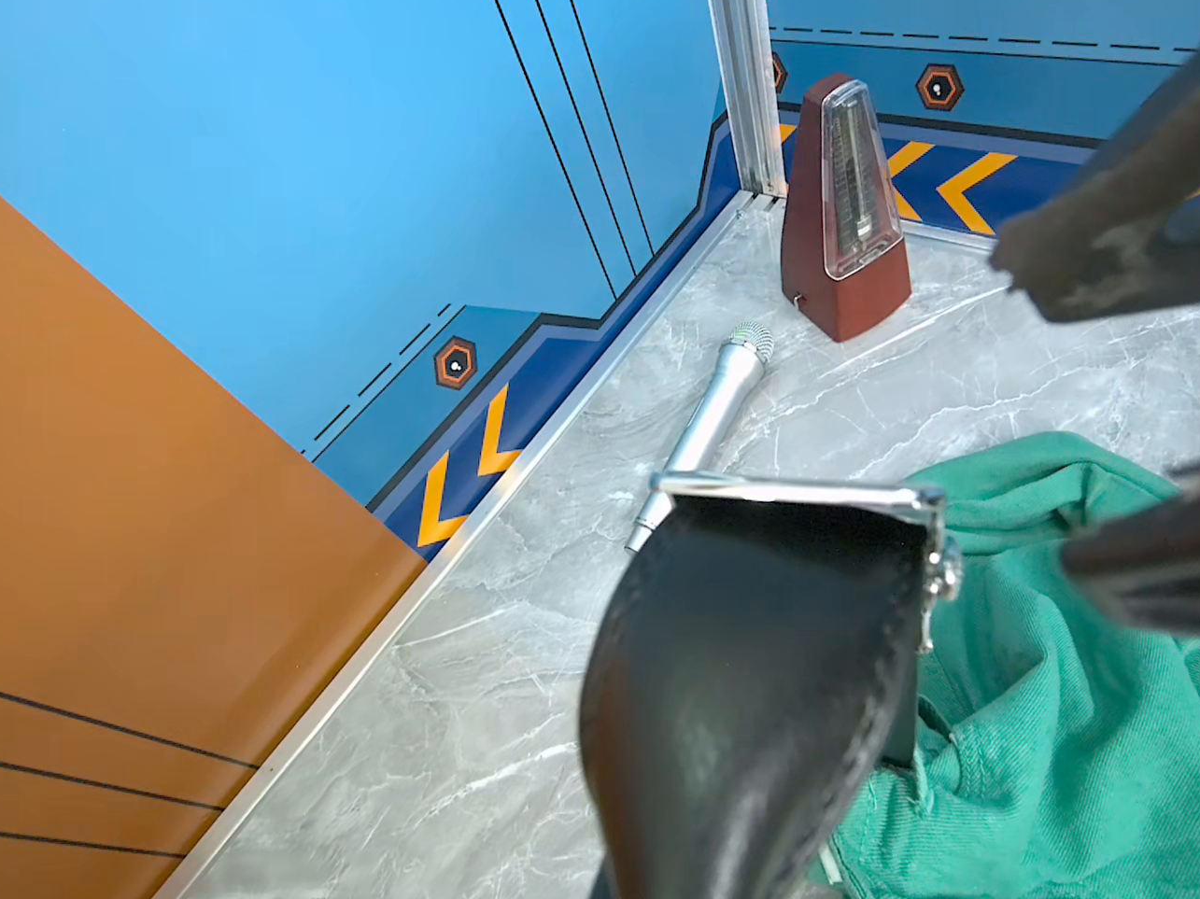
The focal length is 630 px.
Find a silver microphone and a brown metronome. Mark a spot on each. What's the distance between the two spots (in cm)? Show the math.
Silver microphone: pixel (745, 351), depth ≈ 57.6 cm
Brown metronome: pixel (845, 269), depth ≈ 56.7 cm
Difference across the image ≈ 11.3 cm
Depth difference = 57.6 - 56.7 = 0.9 cm
Distance = sqrt(difference across the image^2 + depth difference^2) = sqrt(11.3^2 + 0.9^2) = 11.3 cm
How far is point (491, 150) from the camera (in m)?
0.520
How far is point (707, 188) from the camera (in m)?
0.767
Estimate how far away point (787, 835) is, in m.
0.064
